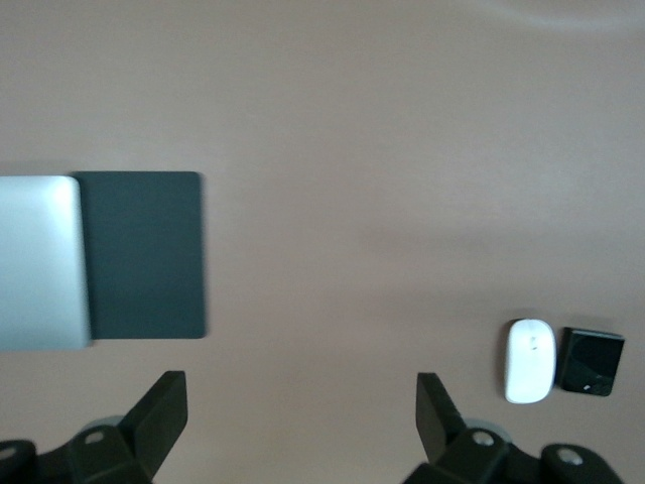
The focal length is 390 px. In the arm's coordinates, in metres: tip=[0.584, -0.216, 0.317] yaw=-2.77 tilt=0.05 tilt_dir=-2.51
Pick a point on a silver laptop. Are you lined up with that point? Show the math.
Silver laptop: pixel (43, 286)
Going straight down, the gripper lands at: (306, 276)
Error right in the picture ≈ -0.316 m
Error up in the picture ≈ -0.004 m
Picture right, in the arm's axes = (cos(yaw), sin(yaw)) = (cos(-2.77), sin(-2.77)) = (-0.932, -0.363)
Picture up, in the arm's axes = (-sin(yaw), cos(yaw)) = (0.363, -0.932)
Move = error right × picture right + error up × picture up = -0.316 × (-0.932, -0.363) + (-0.004) × (0.363, -0.932) = (0.293, 0.118) m
Target = tip + move = (0.584, -0.216) + (0.293, 0.118) = (0.877, -0.098) m
Distance to move = √(0.293² + 0.118²) = 0.316 m
Lined up (within 0.02 m)? 0.316 ≥ 0.02, so no
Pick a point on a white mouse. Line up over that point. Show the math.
White mouse: pixel (531, 340)
Going straight down, the gripper lands at: (306, 276)
Error right in the picture ≈ 0.281 m
Error up in the picture ≈ -0.084 m
Picture right, in the arm's axes = (cos(yaw), sin(yaw)) = (cos(-2.77), sin(-2.77)) = (-0.932, -0.363)
Picture up, in the arm's axes = (-sin(yaw), cos(yaw)) = (0.363, -0.932)
Move = error right × picture right + error up × picture up = 0.281 × (-0.932, -0.363) + (-0.084) × (0.363, -0.932) = (-0.292, -0.024) m
Target = tip + move = (0.584, -0.216) + (-0.292, -0.024) = (0.292, -0.240) m
Distance to move = √((-0.292)² + (-0.024)²) = 0.293 m
Lined up before moving (within 0.02 m)? 0.293 ≥ 0.02, so no
